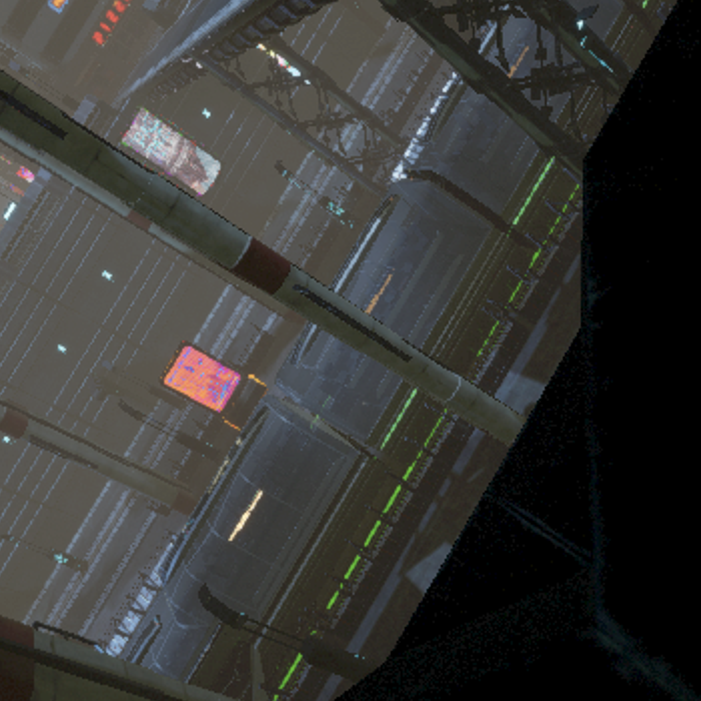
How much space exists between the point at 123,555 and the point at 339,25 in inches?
1408

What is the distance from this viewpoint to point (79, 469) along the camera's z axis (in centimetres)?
4090

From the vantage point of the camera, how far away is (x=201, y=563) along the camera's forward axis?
97.4 ft

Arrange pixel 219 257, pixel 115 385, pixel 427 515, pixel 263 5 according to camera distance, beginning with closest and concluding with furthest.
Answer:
pixel 219 257 → pixel 263 5 → pixel 427 515 → pixel 115 385

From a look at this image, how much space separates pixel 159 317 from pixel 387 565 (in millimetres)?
25737

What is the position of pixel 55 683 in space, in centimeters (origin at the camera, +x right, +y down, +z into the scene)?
(-651, 726, 1396)

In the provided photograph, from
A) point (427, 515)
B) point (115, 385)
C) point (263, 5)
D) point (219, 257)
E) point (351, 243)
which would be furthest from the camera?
point (115, 385)

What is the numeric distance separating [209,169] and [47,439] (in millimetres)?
20751

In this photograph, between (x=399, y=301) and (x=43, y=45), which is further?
(x=43, y=45)

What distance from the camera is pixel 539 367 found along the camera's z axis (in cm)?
2007

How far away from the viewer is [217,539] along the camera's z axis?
2158cm

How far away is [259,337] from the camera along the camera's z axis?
1375 inches

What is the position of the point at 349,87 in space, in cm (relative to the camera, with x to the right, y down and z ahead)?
(-15, -1809, 4285)

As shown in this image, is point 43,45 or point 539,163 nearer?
point 539,163

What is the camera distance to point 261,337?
108 ft

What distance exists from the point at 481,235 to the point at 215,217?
12.4m

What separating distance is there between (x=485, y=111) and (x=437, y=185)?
2.92 m

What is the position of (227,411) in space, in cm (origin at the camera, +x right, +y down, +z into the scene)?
(-618, 293, 3145)

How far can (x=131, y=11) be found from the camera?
4600 cm

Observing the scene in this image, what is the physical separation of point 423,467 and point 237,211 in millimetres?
26236

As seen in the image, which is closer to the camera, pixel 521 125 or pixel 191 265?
pixel 521 125

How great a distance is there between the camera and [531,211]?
21675 millimetres

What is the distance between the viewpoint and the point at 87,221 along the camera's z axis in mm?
37012
